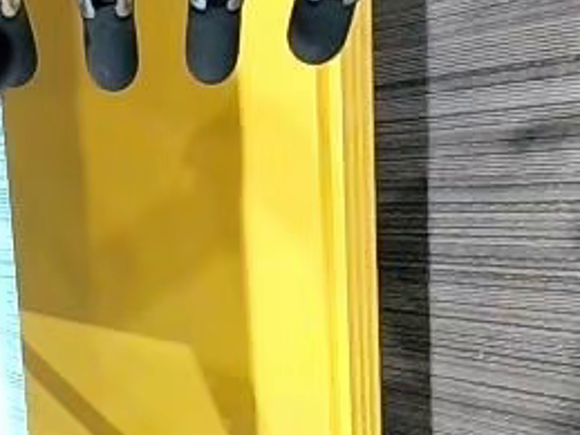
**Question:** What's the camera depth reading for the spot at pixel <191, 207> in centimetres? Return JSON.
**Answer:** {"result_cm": 50.3}

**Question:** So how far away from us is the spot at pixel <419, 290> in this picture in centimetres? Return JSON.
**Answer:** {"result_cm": 58.2}

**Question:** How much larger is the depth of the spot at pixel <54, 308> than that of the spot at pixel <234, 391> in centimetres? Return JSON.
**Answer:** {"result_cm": 15.4}

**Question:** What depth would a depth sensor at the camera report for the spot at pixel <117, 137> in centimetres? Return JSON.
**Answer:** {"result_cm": 55.1}

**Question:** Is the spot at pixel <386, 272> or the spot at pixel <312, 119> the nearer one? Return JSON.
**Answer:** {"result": "spot at pixel <312, 119>"}

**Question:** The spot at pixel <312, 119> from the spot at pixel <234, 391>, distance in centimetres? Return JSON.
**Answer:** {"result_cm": 20.7}

